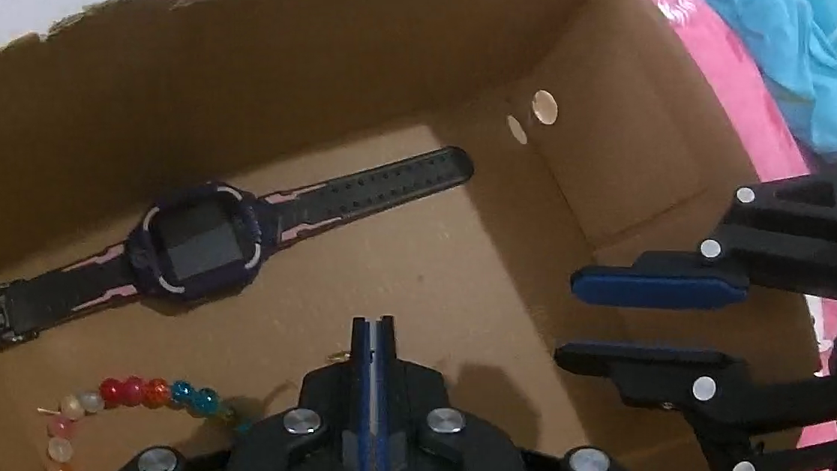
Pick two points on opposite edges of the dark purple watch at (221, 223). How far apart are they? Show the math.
True size ≈ 4.4 cm
Endpoints: (210, 183), (241, 290)
Size in the image = sqrt((241 - 210)^2 + (290 - 183)^2) = 111 px
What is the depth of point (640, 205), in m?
0.201
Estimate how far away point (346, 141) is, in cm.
21.0
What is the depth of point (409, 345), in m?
0.191
